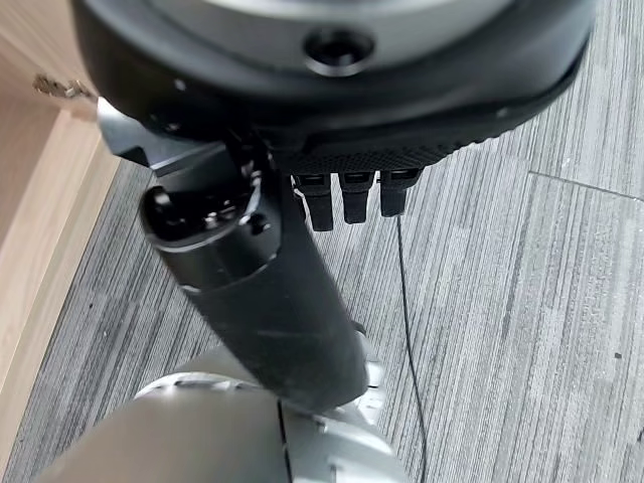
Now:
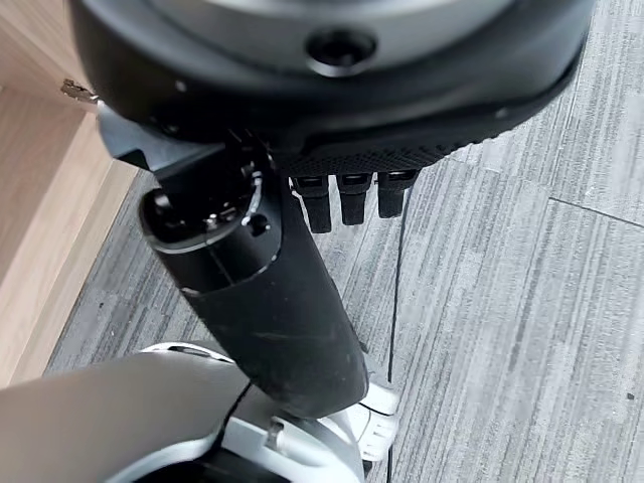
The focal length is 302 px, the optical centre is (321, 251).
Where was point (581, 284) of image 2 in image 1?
[564, 252]
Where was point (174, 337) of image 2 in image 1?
[169, 333]
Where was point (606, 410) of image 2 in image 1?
[596, 370]
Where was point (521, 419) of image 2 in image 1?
[517, 385]
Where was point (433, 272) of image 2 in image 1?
[423, 249]
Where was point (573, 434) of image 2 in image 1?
[566, 395]
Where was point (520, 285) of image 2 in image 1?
[507, 257]
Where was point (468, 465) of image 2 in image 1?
[469, 434]
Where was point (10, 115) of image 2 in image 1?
out of view
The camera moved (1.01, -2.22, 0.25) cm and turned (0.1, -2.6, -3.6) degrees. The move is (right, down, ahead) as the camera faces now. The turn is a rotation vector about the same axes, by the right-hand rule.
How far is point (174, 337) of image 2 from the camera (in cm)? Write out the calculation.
Match in image 1: (169, 333)
Lens distortion: small
Without the rotation = (169, 333) rotated by (-0.1, 2.6, 3.6) degrees = (181, 323)
Shift in y = 323 - 337 = -14 px
Pixels from centre = 323 - 251 = 72 px
Depth = (focal length · move down - pixels from centre · move ahead) / shift = (302 · (-2.22) - 72 · 0.25) / (-14) = (-670.44 - 18) / (-14) = -688.44 / (-14) = 49.2 cm
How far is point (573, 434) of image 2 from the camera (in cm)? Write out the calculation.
Match in image 1: (566, 395)
Lens distortion: small
Without the rotation = (566, 395) rotated by (-0.1, 2.6, 3.6) degrees = (580, 417)
Shift in y = 417 - 434 = -17 px
Pixels from centre = 417 - 251 = 166 px
Depth = (focal length · move down - pixels from centre · move ahead) / shift = (302 · (-2.22) - 166 · 0.25) / (-17) = (-670.44 - 41.5) / (-17) = -711.94 / (-17) = 41.9 cm
